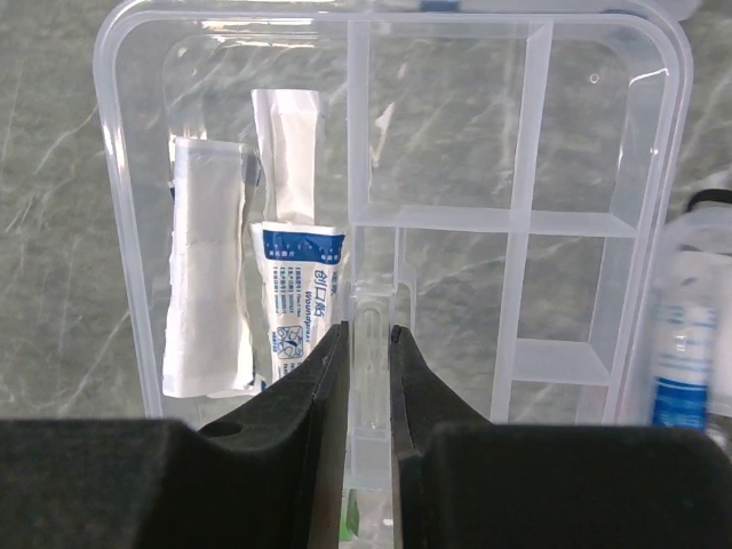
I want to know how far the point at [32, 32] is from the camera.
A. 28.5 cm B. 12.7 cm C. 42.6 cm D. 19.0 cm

C.

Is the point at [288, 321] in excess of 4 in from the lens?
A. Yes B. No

A.

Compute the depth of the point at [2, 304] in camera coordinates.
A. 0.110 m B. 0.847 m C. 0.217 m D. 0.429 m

D.

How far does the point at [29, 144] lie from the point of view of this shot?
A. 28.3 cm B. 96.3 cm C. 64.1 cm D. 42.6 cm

D.

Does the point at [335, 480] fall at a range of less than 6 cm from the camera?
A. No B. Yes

A.

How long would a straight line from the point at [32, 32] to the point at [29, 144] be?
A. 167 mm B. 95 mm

B.

